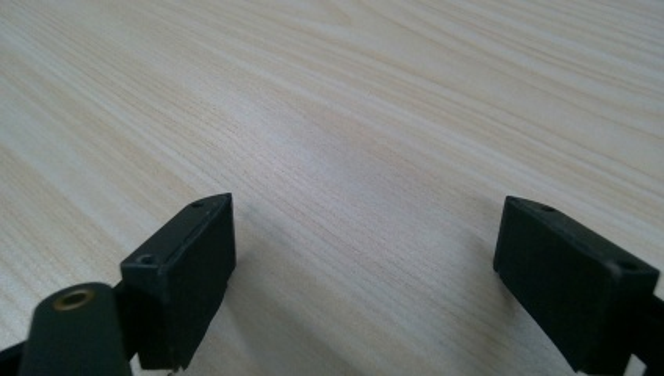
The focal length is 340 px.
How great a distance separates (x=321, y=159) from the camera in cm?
12.3

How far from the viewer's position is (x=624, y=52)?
14.9cm

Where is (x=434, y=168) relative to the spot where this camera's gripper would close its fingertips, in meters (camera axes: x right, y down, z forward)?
(0.028, -0.016, 0.009)

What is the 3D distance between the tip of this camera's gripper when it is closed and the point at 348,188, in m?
0.010

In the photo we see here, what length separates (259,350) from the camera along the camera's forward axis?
0.308 feet

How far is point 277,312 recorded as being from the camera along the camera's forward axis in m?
0.099

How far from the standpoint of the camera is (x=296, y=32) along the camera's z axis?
0.513 ft

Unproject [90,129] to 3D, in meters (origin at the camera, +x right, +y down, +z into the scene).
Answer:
(-0.093, -0.023, 0.130)

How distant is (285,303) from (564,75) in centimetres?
14.5

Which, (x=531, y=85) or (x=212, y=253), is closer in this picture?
(x=212, y=253)

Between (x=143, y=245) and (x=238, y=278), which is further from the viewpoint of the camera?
(x=238, y=278)

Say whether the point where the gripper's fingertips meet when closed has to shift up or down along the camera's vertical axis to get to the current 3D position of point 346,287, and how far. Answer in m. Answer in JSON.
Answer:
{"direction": "down", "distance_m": 0.021}

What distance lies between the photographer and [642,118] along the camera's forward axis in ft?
0.432

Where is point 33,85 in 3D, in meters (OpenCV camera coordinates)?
(-0.124, -0.043, 0.141)

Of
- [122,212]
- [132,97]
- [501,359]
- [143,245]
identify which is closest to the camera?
[143,245]

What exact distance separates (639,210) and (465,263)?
0.064 metres

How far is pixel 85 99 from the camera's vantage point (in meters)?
0.137

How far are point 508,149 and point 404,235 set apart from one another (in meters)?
0.054

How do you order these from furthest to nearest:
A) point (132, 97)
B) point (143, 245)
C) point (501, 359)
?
point (132, 97) > point (501, 359) > point (143, 245)

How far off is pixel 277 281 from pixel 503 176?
0.085 meters

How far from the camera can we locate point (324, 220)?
0.368 feet

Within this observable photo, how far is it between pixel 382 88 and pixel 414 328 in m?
0.092

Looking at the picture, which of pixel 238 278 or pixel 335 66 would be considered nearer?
pixel 238 278

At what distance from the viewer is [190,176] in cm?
12.0

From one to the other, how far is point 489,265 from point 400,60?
0.303 feet

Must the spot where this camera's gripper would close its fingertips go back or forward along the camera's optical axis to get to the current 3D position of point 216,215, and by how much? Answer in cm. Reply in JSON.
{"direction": "back", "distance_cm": 3.7}

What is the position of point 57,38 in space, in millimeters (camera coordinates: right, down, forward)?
(-126, -69, 155)
